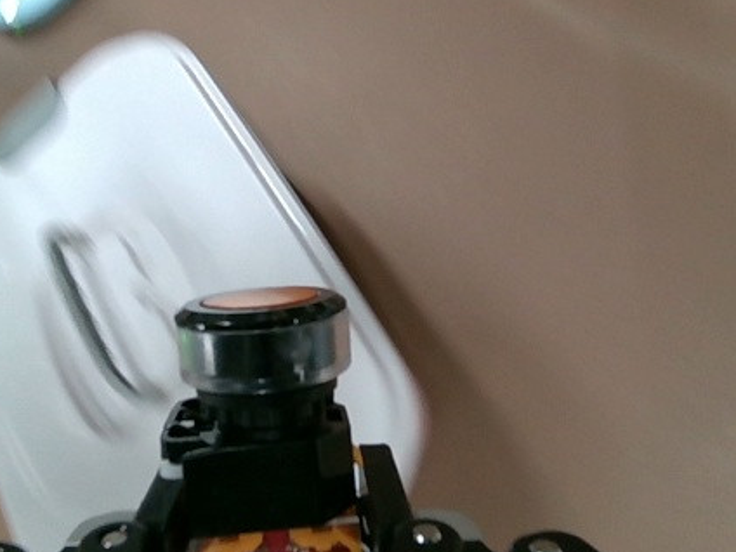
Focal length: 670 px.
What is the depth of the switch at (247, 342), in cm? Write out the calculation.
Actual size ≈ 3.4 cm
Edge pixels: (177, 347), (348, 336)
Apparent size = √((348 - 177)² + (347 - 336)²) = 171 px
Distance from the camera = focal length · actual size / apparent size = 670 · 3.4 / 171 = 13.3 cm
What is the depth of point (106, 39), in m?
0.660
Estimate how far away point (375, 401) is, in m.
0.420
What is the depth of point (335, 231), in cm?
51.4
